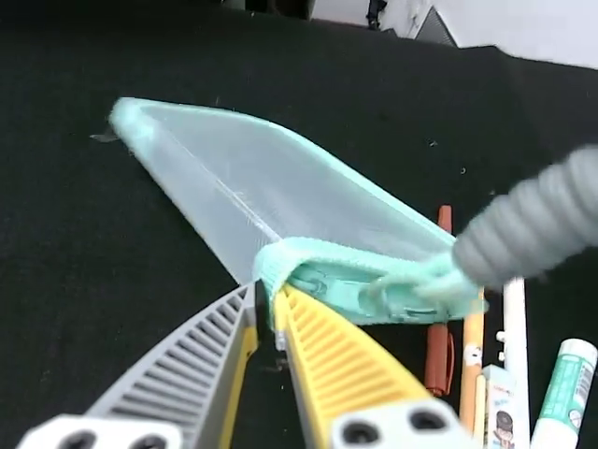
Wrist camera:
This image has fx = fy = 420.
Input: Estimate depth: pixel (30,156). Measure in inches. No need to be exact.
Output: approx. 11 inches
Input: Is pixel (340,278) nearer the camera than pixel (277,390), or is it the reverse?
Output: pixel (340,278)
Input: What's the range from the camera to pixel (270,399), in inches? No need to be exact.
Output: approx. 9 inches
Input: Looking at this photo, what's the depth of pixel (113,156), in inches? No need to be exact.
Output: approx. 11 inches
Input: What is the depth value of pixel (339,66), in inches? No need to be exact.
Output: approx. 16 inches
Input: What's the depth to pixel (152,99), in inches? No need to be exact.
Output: approx. 13 inches
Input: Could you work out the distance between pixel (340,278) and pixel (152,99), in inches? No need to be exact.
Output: approx. 9 inches
